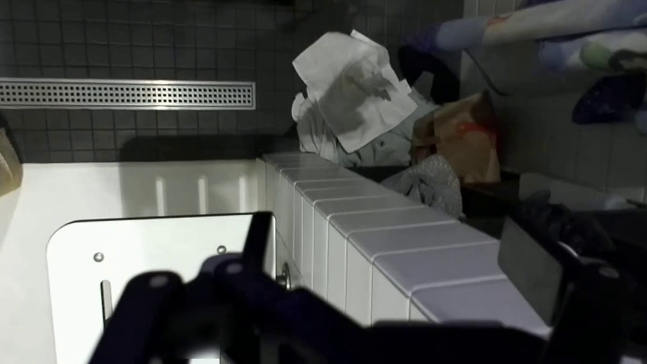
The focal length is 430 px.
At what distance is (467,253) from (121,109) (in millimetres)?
933

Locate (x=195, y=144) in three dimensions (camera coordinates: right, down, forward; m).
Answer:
(-0.332, -0.098, 1.099)

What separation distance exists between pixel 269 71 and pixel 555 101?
0.677 meters

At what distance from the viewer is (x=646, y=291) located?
11.8cm

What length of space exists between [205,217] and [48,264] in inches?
9.26

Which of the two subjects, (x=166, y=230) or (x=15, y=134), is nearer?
(x=166, y=230)

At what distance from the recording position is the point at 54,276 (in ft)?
2.046

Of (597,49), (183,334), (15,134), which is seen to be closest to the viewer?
(183,334)

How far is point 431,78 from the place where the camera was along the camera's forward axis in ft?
4.096

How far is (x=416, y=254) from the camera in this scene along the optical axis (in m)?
0.391

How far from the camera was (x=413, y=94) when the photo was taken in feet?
4.016

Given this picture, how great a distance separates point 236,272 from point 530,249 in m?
0.096

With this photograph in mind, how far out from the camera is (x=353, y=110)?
1.147 m

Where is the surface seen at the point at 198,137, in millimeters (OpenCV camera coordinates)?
(-325, -116, 1099)

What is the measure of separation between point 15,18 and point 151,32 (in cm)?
28.7

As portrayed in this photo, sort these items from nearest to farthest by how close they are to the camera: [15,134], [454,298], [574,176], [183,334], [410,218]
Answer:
[183,334], [454,298], [410,218], [574,176], [15,134]

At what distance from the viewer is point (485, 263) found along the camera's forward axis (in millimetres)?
366

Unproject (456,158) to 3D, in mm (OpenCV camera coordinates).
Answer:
(308, -55, 1000)

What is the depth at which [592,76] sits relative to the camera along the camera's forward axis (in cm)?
64.5

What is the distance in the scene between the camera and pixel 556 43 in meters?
0.675

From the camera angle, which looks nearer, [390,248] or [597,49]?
[390,248]

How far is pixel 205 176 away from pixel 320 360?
42.74 inches

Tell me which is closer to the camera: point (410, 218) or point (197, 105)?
point (410, 218)
